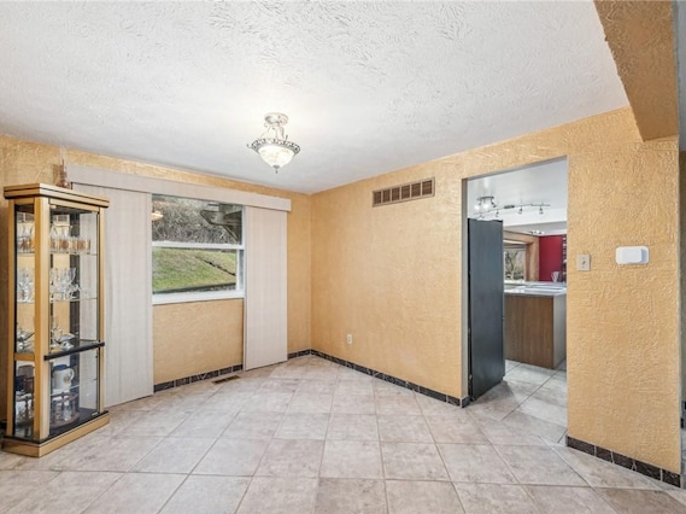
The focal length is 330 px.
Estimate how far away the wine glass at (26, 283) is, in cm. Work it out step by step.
Edges: (25, 268), (25, 302)
True size ~ 25.4 cm
Size in pixels = 302 - 268 = 34 px
Depth = focal length * true size / size in pixels = 330 * 25.4 / 34 = 246.5 cm
